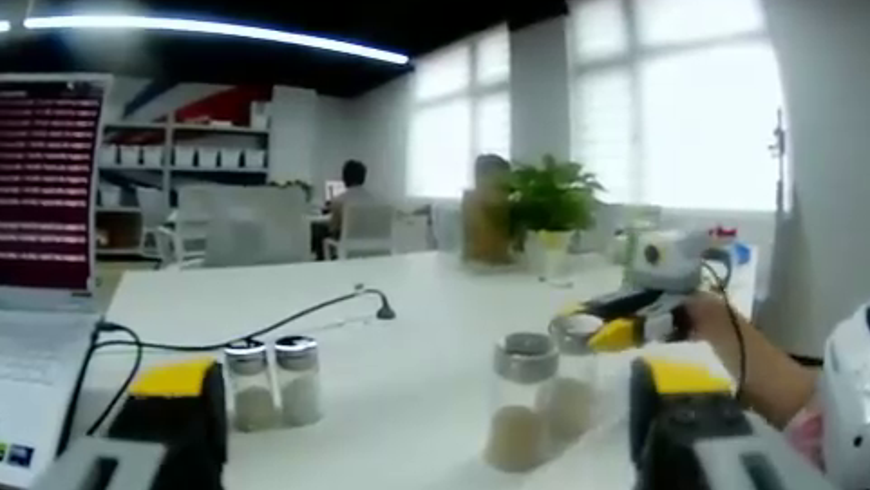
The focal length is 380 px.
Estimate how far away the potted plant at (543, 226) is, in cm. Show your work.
True size ≈ 34.9 cm
Endpoints: (533, 267), (561, 162)
Size in pixels = √((561 - 533)² + (267 - 162)²) = 109 px
Distance from the camera = focal length × true size / size in pixels = 380 × 34.9 / 109 = 121.7 cm
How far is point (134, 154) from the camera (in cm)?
378.3
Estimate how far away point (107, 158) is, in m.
3.524
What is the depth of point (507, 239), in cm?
129.5
